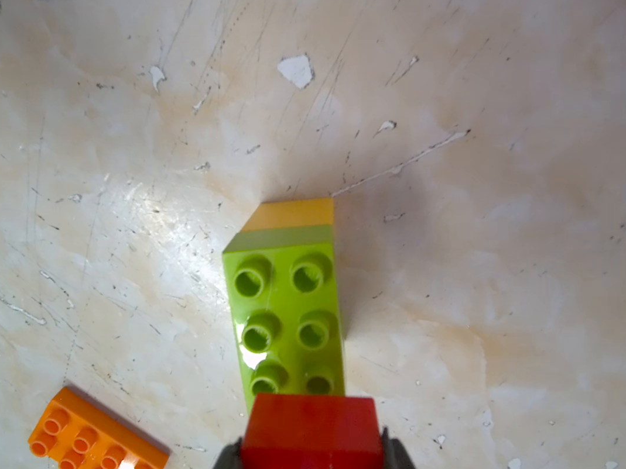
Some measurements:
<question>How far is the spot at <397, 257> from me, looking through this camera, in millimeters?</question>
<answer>The camera is 168 mm from the spot at <397, 257>.</answer>
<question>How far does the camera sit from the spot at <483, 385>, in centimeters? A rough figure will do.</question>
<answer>Approximately 18 cm.</answer>
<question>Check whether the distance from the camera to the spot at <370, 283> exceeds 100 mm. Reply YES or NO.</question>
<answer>YES</answer>
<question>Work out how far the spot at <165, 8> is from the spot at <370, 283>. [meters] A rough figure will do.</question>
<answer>Around 0.13 m.</answer>
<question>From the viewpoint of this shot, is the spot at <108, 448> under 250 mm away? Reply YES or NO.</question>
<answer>YES</answer>
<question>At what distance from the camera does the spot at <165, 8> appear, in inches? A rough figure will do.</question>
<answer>Around 6 in.</answer>
